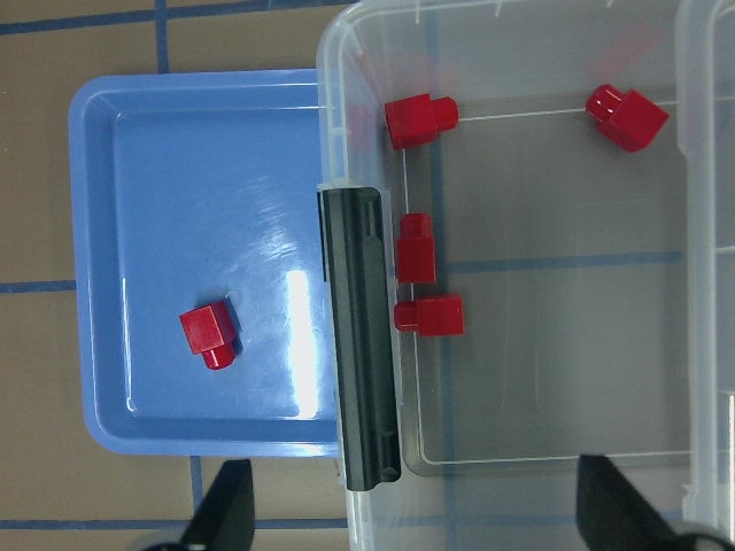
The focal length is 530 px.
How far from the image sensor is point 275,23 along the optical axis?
459 mm

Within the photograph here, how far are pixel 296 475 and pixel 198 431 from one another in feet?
0.324

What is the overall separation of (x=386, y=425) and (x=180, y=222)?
28.2 cm

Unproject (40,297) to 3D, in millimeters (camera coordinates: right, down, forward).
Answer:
(-307, 19, 495)

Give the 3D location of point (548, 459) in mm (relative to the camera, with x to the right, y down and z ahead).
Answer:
(156, 160, 468)

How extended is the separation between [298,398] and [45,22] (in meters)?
0.406

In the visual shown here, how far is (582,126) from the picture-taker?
0.444m

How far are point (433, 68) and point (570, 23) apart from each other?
0.093 m

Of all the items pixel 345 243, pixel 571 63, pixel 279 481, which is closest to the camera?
pixel 345 243

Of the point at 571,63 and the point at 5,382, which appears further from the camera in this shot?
the point at 5,382

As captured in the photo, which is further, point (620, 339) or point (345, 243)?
point (620, 339)

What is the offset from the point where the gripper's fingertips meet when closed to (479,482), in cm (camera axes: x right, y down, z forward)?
(8.5, 12.5, 31.4)

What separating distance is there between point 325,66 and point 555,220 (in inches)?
9.84

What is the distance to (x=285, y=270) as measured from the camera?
47.4 centimetres

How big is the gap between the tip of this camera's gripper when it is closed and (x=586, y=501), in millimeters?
49

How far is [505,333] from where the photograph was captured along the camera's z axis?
0.461 metres

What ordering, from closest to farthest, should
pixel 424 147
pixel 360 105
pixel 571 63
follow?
pixel 360 105
pixel 571 63
pixel 424 147

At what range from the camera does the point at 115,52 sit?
47.0cm

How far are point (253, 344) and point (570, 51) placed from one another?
34.4 centimetres

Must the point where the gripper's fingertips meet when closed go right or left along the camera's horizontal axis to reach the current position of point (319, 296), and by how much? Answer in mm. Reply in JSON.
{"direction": "left", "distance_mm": 58}

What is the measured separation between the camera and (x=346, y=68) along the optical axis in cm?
29.8

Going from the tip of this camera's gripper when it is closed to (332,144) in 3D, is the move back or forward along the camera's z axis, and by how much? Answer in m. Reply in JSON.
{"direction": "forward", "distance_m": 0.136}

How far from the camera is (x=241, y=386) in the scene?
19.12 inches

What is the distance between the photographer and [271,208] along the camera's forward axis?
1.542 feet

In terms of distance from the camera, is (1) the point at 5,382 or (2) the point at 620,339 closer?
(2) the point at 620,339

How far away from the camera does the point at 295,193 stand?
1.533 ft

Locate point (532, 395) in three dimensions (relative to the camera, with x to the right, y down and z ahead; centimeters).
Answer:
(14.1, 10.3, 46.4)
